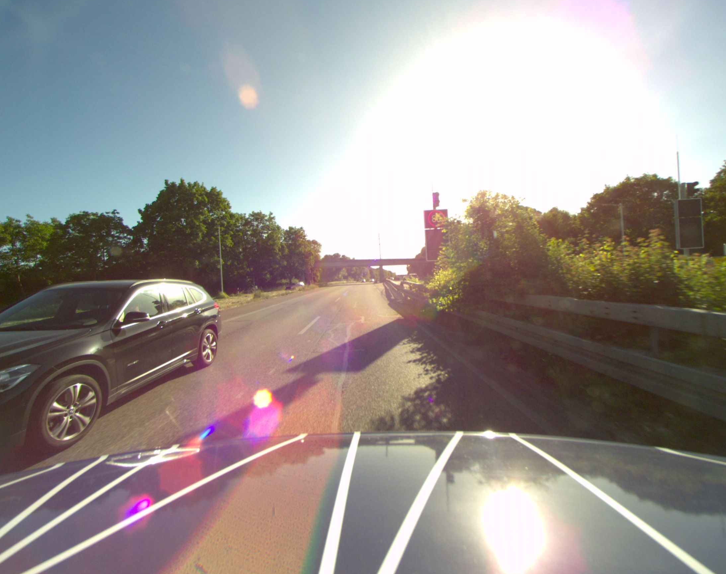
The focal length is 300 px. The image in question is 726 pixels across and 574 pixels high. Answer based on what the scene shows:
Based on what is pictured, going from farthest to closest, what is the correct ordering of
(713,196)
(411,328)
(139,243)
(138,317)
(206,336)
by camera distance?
(713,196) > (139,243) > (411,328) > (206,336) > (138,317)

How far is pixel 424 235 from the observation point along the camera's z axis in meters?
16.0

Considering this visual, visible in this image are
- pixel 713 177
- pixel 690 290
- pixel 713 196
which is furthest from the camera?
pixel 713 177

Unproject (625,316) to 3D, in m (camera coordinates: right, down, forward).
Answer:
(2.74, 0.31, 3.24)

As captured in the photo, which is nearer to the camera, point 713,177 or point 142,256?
point 142,256

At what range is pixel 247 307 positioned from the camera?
18.8 meters

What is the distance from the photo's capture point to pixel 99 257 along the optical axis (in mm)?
31834

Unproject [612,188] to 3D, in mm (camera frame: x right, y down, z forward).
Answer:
(44549, -17570, 54672)

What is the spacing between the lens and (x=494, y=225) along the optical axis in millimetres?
6804

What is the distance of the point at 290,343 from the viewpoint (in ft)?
26.3

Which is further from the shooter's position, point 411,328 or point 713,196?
point 713,196

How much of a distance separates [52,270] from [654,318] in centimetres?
4547

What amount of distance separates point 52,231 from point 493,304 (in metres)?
53.9

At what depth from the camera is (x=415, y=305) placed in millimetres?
14189

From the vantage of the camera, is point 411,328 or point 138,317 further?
point 411,328

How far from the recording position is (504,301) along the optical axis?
5.26 m

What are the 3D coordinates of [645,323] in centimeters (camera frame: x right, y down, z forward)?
(288, 37, 315)

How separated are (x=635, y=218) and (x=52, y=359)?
67.8 metres

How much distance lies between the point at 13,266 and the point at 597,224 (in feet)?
282

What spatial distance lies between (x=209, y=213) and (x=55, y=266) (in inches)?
665

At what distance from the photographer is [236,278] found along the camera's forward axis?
171ft

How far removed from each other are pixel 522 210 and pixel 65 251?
1684 inches

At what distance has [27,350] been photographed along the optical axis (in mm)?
3059
